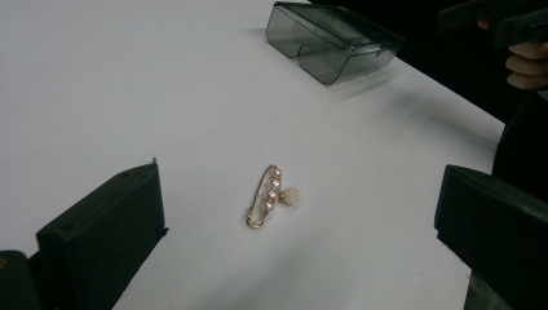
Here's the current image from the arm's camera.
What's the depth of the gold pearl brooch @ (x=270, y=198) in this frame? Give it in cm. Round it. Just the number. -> 18
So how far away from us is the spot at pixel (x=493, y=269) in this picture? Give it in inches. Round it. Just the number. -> 3
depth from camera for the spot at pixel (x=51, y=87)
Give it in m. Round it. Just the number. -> 0.19
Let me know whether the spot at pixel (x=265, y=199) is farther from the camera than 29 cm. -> No
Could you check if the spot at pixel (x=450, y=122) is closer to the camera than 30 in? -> Yes
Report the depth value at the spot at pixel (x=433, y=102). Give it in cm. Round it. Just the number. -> 44
